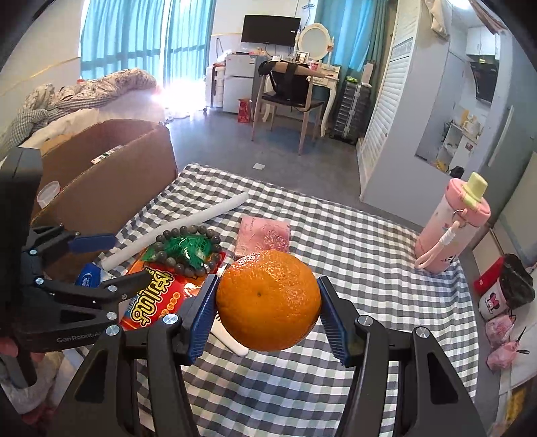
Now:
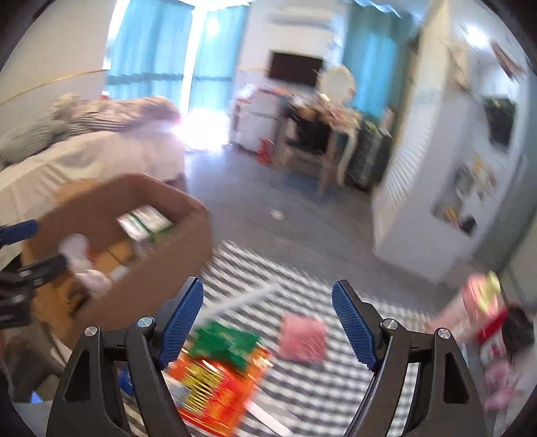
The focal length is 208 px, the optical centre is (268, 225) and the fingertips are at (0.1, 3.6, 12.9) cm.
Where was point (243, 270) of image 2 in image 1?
[206, 184]
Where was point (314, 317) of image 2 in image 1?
[278, 220]
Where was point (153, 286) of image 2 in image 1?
[110, 192]
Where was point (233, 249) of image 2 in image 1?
[196, 167]
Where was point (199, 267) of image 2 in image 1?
[163, 187]
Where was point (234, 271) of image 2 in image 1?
[196, 185]
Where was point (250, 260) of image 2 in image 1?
[215, 175]
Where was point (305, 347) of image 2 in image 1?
[265, 245]
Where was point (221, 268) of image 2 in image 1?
[183, 184]
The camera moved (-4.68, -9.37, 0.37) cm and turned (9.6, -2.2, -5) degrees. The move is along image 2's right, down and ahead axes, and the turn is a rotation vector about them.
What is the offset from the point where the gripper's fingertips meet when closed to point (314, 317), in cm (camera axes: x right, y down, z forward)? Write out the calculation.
Same point in image 1: (278, 220)
Lens distortion: too large to triangulate
Depth ≈ 28.4 cm
Right of the camera ≈ 6.9 cm
Down from the camera ≈ 13.8 cm
From the fingertips = (right, down, depth) - fingertips = (6.9, 13.8, 28.4) - (0.1, 3.6, 12.9) = (6.8, 10.2, 15.5) cm
Between the fingers? no
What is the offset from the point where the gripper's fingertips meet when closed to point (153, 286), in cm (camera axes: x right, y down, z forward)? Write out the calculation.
Same point in image 1: (110, 192)
Lens distortion: too large to triangulate
Depth ≈ 20.4 cm
Right of the camera ≈ -13.2 cm
Down from the camera ≈ 6.9 cm
From the fingertips = (right, down, depth) - fingertips = (-13.2, 6.9, 20.4) - (0.1, 3.6, 12.9) = (-13.3, 3.3, 7.5) cm
Between the fingers? no
